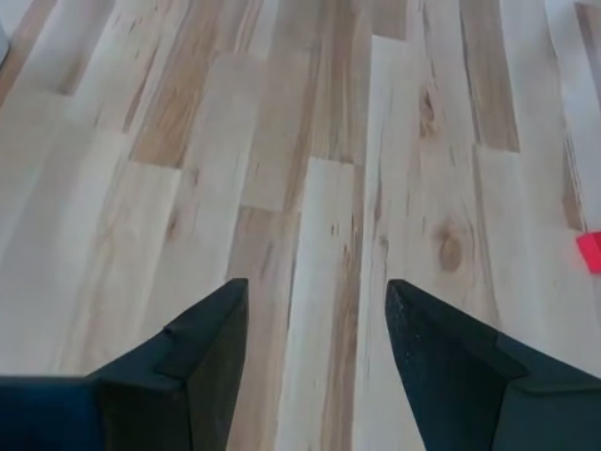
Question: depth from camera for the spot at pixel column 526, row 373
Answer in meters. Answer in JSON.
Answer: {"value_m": 0.062}

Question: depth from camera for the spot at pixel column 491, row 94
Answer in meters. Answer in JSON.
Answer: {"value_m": 0.370}

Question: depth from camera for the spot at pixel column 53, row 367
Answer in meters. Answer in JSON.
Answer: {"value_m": 0.221}

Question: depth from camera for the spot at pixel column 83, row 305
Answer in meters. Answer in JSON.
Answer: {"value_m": 0.237}

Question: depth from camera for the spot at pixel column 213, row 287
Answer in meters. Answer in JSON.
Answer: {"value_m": 0.256}

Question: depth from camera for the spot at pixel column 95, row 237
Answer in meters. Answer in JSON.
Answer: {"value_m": 0.255}

